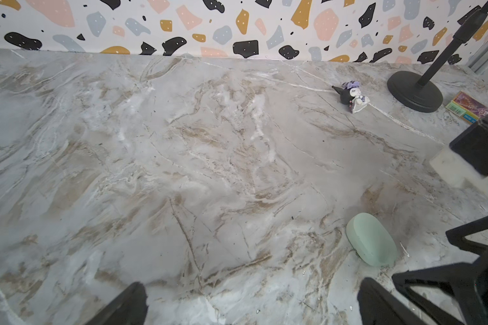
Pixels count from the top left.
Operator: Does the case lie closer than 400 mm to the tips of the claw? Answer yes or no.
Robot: yes
